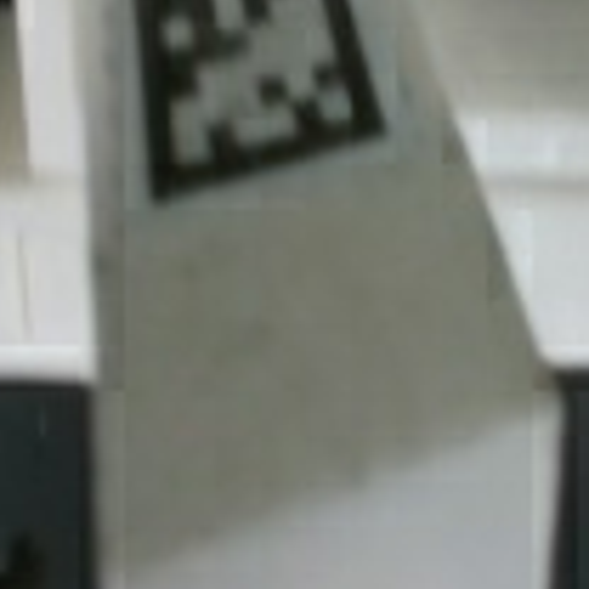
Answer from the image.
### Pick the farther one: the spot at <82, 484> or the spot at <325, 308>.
The spot at <82, 484>.

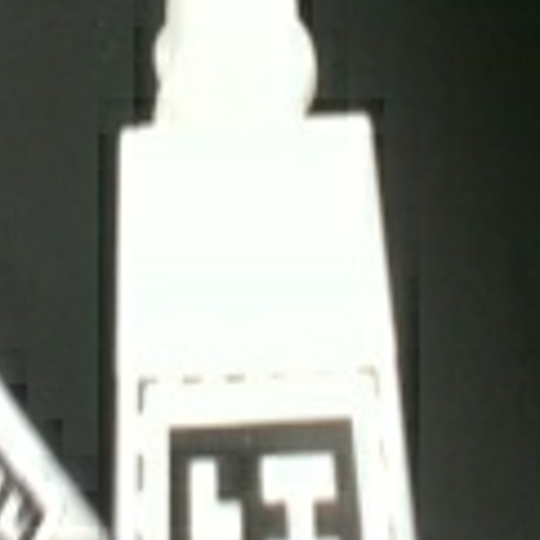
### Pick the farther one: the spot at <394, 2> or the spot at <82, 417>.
The spot at <394, 2>.

